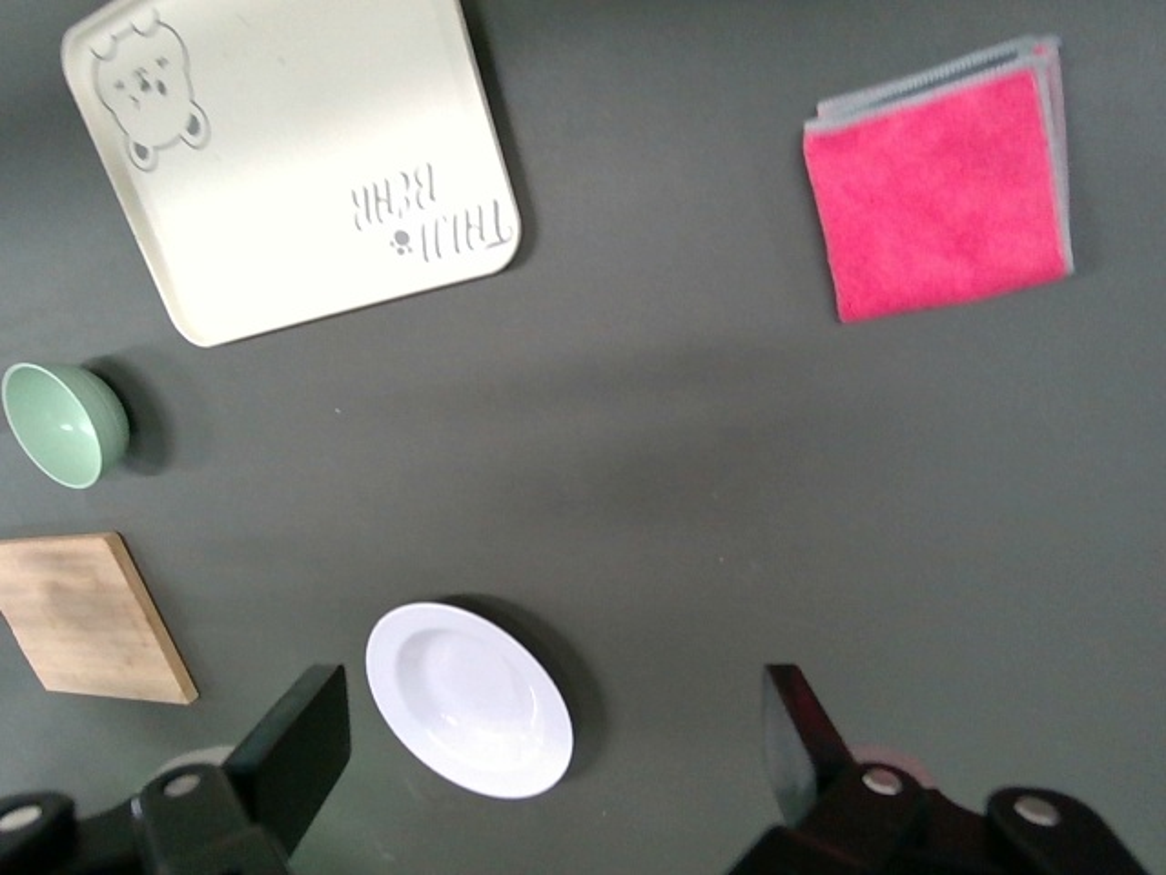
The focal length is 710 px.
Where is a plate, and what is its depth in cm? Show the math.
Position in the image: (463, 693)
Opposite edges: (384, 616), (553, 785)
Span in the image = sqrt((553 - 384)**2 + (785 - 616)**2) = 239 px
Actual span ~ 21.9 cm
Distance from the camera = focal length * actual span / span in the image = 710 * 21.9 / 239 = 65.1 cm
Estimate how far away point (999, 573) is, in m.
0.454
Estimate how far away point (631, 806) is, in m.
0.667
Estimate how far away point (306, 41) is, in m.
0.500
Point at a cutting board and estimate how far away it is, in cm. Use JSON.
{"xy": [79, 609], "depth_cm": 91.1}
